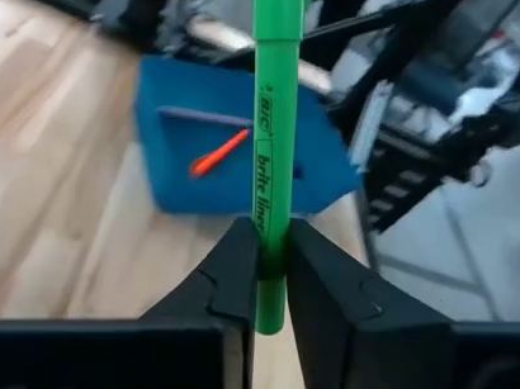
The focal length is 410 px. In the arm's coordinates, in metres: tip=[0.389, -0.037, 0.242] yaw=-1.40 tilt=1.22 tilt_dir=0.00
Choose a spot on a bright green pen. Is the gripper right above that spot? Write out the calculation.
Bright green pen: at (269, 127)
Spot straight below the gripper: (278, 239)
Error right in the image ≈ -0.016 m
Error up in the image ≈ 0.008 m
Image right, in the arm's axes = (cos(yaw), sin(yaw)) = (cos(-1.40), sin(-1.40)) = (0.170, -0.985)
Image up, in the arm's axes = (-sin(yaw), cos(yaw)) = (0.985, 0.170)
Move = error right × image right + error up × image up = -0.016 × (0.170, -0.985) + 0.008 × (0.985, 0.170) = (0.005, 0.017) m
New position = tip + move = (0.389, -0.037) + (0.005, 0.017) = (0.394, -0.020) m
Length of the move = √(0.005² + 0.017²) = 0.018 m
Lined up (within 0.02 m)? 0.018 < 0.02, so yes
